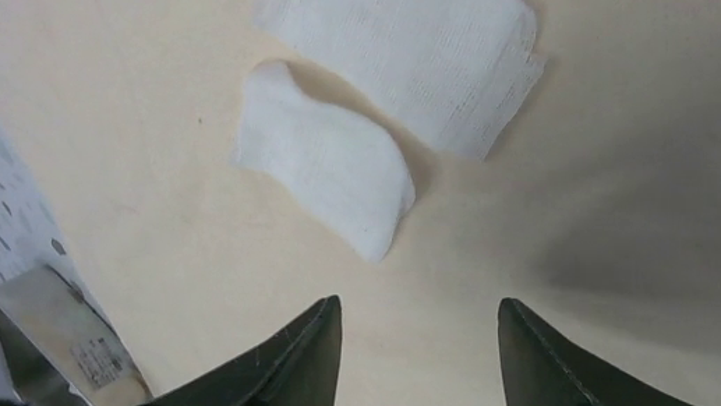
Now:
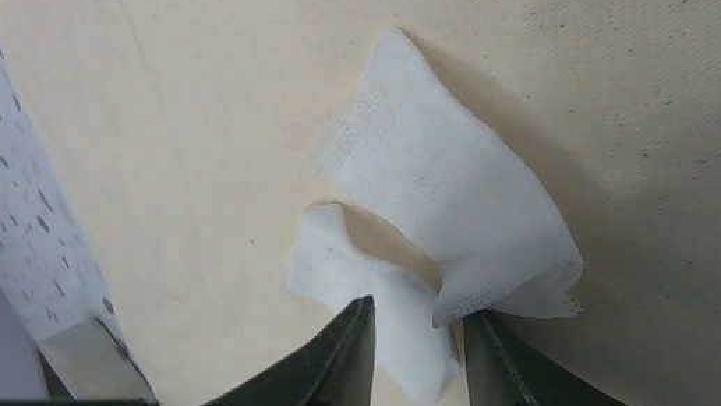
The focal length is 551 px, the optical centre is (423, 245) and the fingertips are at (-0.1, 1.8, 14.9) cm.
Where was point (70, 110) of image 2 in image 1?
out of view
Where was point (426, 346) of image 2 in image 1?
[380, 192]
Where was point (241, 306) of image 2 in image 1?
[195, 201]
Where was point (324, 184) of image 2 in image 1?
[267, 43]
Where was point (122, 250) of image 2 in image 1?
[67, 173]
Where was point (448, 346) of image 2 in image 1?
[402, 182]
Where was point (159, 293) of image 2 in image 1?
[110, 210]
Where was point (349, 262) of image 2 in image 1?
[298, 119]
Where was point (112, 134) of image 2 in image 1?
[46, 40]
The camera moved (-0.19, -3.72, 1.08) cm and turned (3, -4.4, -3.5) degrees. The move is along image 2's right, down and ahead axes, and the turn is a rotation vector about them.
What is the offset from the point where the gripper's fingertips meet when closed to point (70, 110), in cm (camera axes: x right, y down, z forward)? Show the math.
In image 1: out of view, so can't triangulate
Depth by eye ≈ 26.3 cm
Right of the camera ≈ -17.1 cm
Down from the camera ≈ -6.5 cm
From the fingertips = (right, down, depth) - fingertips = (-17.1, -6.5, 26.3) - (-0.1, 1.8, 14.9) = (-17.0, -8.3, 11.4) cm
Would closing now pinch that exact spot? no
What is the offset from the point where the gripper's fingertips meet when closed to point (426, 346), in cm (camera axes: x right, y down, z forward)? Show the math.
In image 1: (380, 192)
Lens distortion: small
Without the rotation = (380, 192) rotated by (-3, 4.4, 3.5) degrees = (425, 220)
Disparity in y = 220 - 346 = -126 px
Pixels from centre = 220 - 245 = -25 px
Depth = (focal length × move down - pixels from centre × move ahead) / disparity = (551 × (-3.72) - (-25) × 1.08) / (-126) = (-2049.72 - (-27)) / (-126) = -2022.72 / (-126) = 16.1 cm
Right of the camera = (x - centre x) × depth / focal length = (426 - 423) × 16.1 / 551 = 0.1 cm
Down from the camera = (y - centre y) × depth / focal length = (346 - 245) × 16.1 / 551 = 3.0 cm
From the fingertips = (right, down, depth) - fingertips = (0.1, 3.0, 16.1) - (-0.1, 1.8, 14.9) = (0.2, 1.2, 1.2) cm
Would closing now pinch that exact spot? maybe
